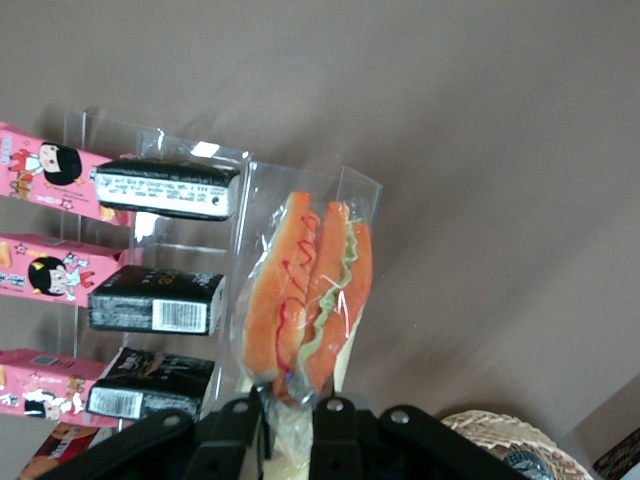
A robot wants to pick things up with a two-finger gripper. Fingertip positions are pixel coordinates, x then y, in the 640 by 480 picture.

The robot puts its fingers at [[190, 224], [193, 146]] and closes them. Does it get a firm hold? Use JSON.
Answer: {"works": true}

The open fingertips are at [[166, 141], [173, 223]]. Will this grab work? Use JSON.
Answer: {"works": true}

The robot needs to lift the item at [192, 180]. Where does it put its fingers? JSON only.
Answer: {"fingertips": [[178, 226], [182, 140]]}

